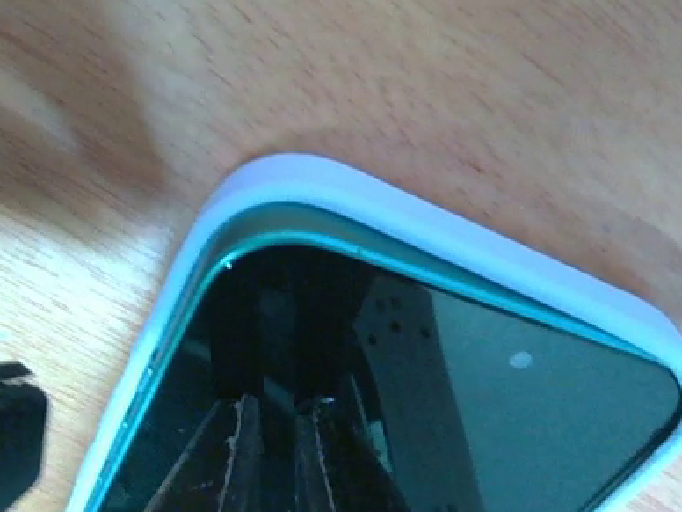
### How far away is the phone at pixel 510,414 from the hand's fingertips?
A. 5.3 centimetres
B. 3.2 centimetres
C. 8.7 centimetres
B.

